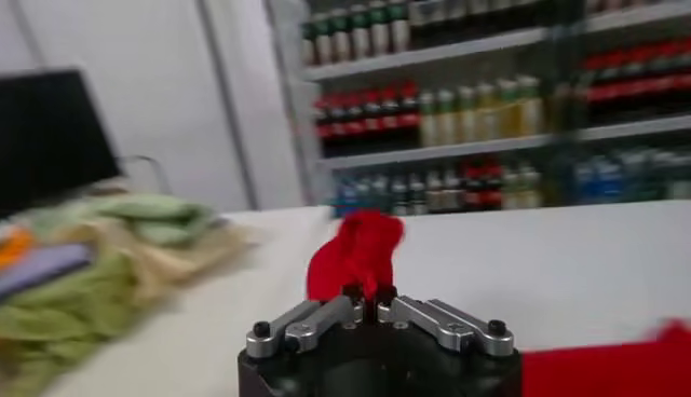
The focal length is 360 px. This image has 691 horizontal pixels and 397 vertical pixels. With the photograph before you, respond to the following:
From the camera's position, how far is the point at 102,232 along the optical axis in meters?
0.519

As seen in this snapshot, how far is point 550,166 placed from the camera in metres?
1.309

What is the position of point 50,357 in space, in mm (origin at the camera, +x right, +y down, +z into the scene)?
(-340, 176, 406)

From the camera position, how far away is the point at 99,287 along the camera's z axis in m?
0.448

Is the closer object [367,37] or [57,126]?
[57,126]

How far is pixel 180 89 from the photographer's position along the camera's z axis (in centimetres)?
217.0

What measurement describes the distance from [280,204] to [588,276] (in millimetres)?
2047

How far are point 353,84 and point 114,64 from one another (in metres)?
1.599

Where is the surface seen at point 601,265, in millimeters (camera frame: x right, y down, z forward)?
(320, 77, 440)

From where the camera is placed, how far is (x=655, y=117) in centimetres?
120.4

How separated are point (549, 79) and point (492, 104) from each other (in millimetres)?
193

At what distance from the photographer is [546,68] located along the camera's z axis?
1223 millimetres

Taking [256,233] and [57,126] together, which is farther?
[57,126]

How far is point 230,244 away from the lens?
2.069ft

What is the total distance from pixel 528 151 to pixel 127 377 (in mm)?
1566

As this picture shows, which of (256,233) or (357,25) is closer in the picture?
(256,233)

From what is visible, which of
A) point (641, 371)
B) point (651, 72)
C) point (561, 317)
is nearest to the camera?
point (641, 371)

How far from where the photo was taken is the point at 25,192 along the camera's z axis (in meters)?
0.958

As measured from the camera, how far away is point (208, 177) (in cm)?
232.3

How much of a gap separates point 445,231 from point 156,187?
2.334 meters

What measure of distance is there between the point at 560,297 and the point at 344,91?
1423mm

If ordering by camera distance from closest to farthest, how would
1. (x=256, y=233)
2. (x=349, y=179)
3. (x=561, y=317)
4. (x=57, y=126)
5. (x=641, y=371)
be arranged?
1. (x=641, y=371)
2. (x=561, y=317)
3. (x=256, y=233)
4. (x=57, y=126)
5. (x=349, y=179)

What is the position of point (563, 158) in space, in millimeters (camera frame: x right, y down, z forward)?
(753, -160, 1226)
